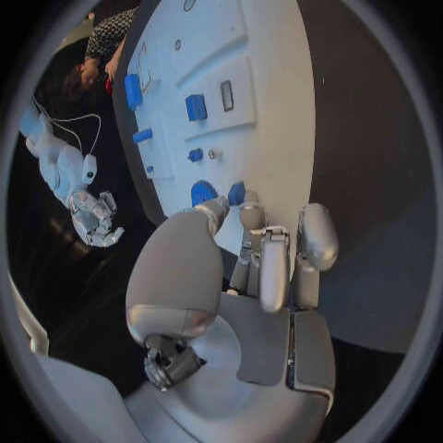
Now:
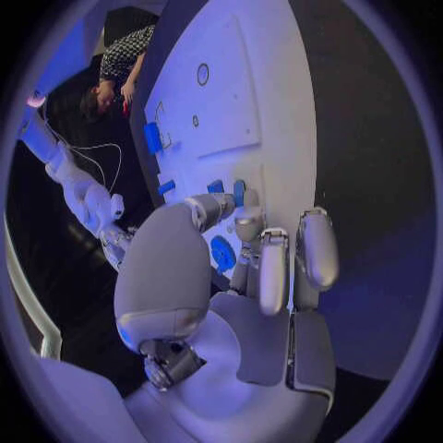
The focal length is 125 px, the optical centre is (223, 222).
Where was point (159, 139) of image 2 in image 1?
[139, 89]
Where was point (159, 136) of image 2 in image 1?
[139, 85]
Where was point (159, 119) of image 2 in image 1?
[140, 65]
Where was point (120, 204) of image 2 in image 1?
[93, 165]
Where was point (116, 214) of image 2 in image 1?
[88, 177]
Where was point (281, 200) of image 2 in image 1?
[278, 95]
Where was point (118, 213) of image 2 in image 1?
[90, 176]
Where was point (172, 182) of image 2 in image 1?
[149, 130]
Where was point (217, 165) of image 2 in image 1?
[199, 82]
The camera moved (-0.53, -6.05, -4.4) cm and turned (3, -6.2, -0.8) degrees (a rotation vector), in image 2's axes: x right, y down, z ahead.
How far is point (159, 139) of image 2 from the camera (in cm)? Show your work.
In image 1: (139, 89)
Lens distortion: too large to triangulate
Estimated depth ≈ 24.1 cm
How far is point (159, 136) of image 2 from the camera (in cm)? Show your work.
In image 1: (139, 85)
Lens distortion: too large to triangulate
Estimated depth ≈ 23.8 cm
